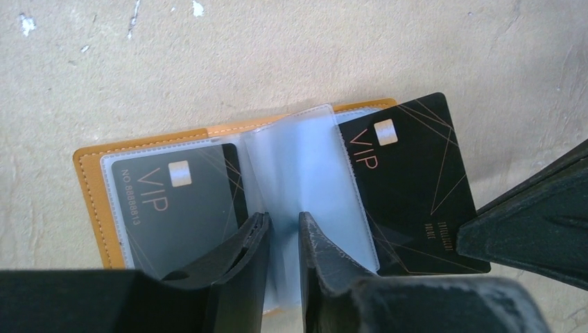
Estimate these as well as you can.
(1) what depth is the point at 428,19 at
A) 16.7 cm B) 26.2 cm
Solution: A
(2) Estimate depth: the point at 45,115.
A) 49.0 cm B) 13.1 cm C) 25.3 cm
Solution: B
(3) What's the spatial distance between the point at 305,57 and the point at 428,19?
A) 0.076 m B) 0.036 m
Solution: A
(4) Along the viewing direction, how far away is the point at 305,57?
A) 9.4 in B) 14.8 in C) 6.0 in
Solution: C
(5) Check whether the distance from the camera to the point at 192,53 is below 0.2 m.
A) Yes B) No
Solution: A
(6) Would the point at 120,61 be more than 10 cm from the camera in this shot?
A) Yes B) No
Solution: A
